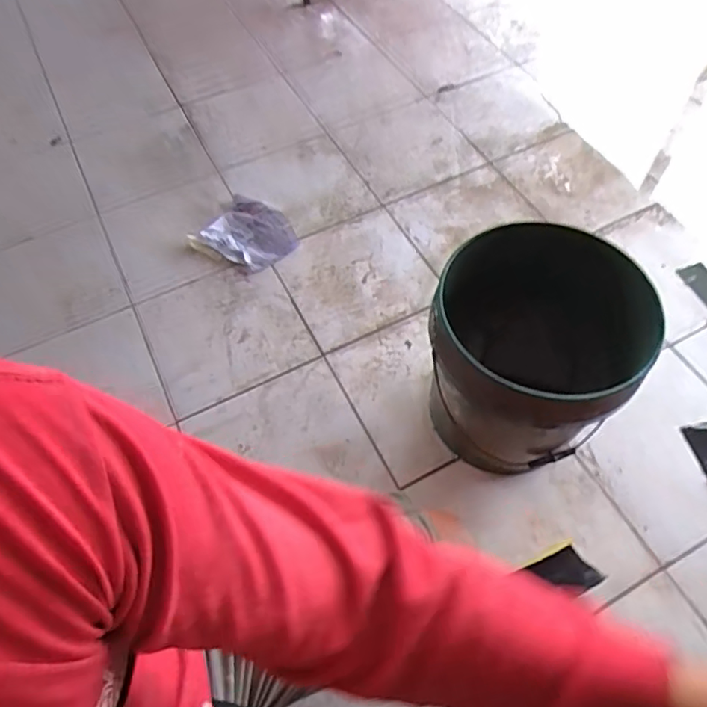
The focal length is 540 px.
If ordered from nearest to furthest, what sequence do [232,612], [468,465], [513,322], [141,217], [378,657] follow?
1. [232,612]
2. [378,657]
3. [513,322]
4. [468,465]
5. [141,217]

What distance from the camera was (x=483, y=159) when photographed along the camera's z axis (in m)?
1.365

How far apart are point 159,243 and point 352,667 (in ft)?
3.599

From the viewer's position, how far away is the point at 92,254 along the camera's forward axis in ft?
3.946

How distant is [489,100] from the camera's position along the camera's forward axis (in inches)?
59.68

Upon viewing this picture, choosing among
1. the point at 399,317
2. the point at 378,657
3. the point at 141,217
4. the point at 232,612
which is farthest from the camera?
the point at 141,217

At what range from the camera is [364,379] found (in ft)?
3.407

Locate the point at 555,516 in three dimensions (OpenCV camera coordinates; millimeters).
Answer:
(333, 268, 895)

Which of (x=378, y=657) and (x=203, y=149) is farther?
(x=203, y=149)

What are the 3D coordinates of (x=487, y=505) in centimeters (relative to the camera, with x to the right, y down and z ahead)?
(22.5, 25.5, 90.9)

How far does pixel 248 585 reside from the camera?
0.896 ft

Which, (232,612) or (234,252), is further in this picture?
(234,252)

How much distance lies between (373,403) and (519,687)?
69.3cm

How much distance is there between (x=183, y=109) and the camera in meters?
1.490

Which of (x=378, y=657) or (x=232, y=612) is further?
(x=378, y=657)

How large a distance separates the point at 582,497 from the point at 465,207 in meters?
0.697

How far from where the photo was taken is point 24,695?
19.6cm

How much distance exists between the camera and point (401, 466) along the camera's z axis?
95.7 cm

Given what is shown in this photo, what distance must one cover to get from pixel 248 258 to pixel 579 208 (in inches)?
29.49

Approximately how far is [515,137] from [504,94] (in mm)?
212

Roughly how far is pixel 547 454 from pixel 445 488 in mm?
179

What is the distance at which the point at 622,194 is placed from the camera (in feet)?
4.084

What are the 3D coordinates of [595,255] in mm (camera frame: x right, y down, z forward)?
(349, -142, 784)
